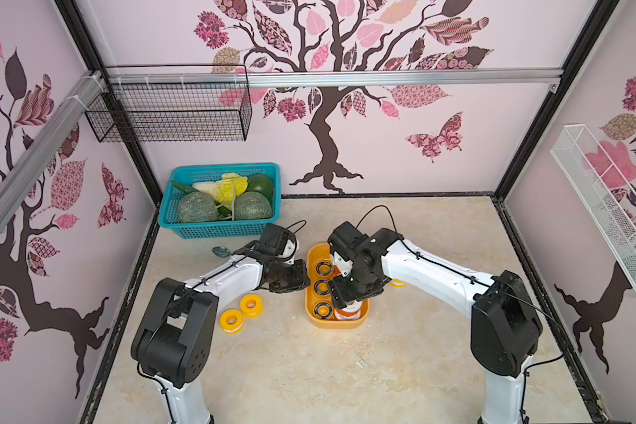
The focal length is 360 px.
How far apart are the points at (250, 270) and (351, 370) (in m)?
0.395
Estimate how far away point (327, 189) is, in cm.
126.9
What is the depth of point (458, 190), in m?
1.279
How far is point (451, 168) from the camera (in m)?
1.205
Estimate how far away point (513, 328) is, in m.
0.520
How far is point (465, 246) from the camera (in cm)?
111.3
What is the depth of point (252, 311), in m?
0.950
